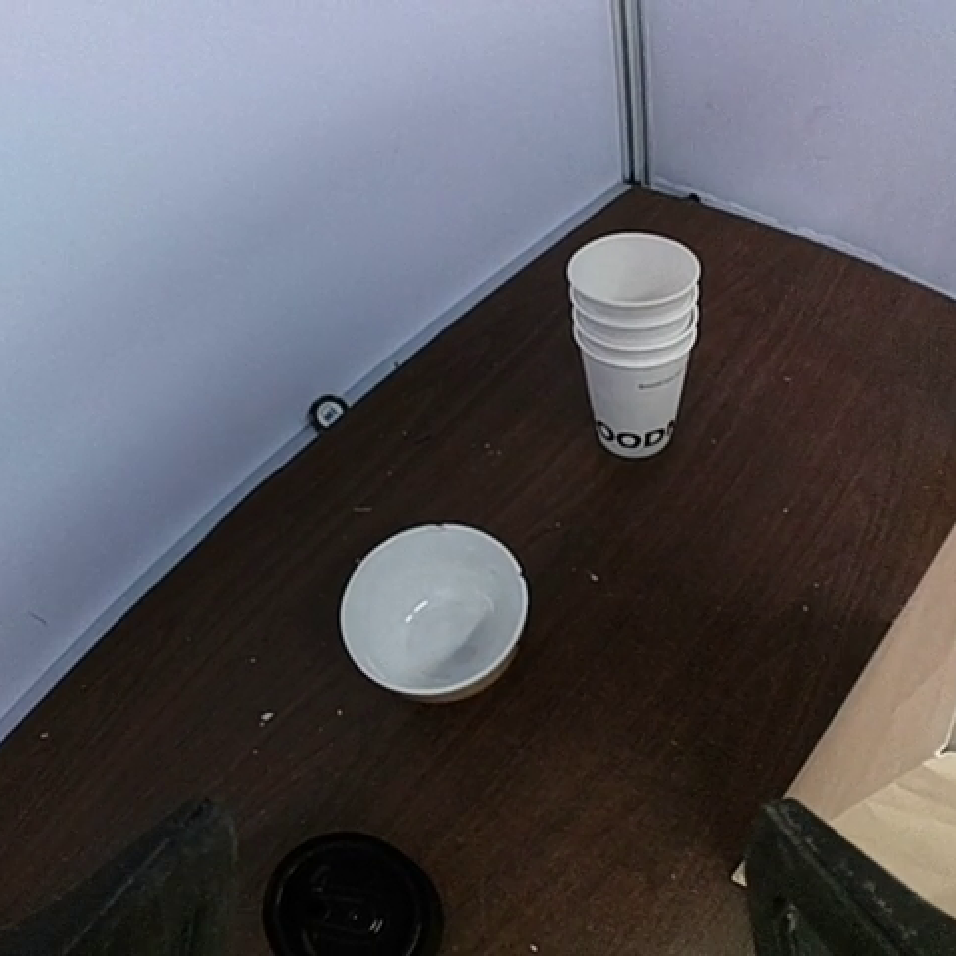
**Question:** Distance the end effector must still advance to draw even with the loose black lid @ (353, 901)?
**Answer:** 130 mm

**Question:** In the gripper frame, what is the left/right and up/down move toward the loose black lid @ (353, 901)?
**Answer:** 73 mm left, then 238 mm down

